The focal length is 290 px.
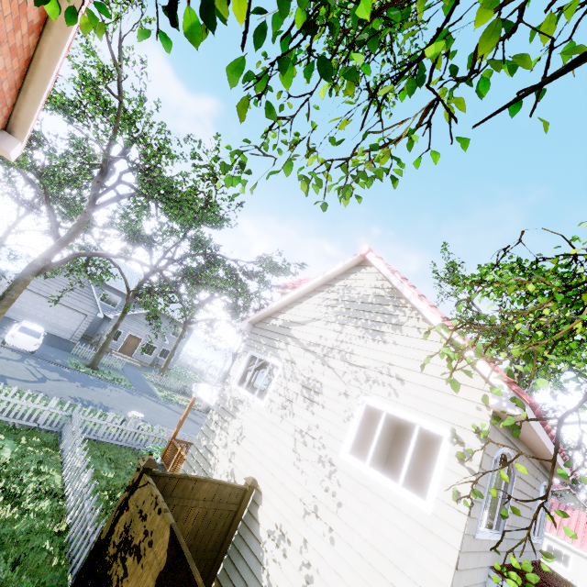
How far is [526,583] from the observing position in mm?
3967

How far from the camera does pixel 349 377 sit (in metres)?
7.34

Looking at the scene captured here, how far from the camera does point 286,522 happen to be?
6492 mm

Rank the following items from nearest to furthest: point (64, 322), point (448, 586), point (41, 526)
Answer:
point (448, 586) → point (41, 526) → point (64, 322)

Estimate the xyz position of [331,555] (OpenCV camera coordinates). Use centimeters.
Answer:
(72, 498, 558)

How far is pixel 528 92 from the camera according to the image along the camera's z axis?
201cm

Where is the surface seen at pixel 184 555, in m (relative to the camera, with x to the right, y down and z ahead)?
(-1.47, 3.54, 3.96)

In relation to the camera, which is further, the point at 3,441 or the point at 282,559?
the point at 3,441

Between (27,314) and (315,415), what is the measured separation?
26251 mm

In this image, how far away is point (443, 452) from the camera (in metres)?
5.25

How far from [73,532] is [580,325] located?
34.1ft

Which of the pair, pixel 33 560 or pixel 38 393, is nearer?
pixel 33 560

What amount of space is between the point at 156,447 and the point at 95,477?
119 inches

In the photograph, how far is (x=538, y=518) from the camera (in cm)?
870

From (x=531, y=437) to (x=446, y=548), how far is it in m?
2.81

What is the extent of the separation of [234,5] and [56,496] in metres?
10.5

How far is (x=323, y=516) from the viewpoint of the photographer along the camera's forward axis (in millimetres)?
6035

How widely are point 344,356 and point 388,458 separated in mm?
3595

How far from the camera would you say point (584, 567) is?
2770 centimetres

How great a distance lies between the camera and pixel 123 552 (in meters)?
4.83

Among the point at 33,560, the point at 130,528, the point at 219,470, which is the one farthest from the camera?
the point at 219,470

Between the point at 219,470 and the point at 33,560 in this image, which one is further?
the point at 219,470

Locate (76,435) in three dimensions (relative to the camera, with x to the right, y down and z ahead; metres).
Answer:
(-6.84, 4.47, 9.26)
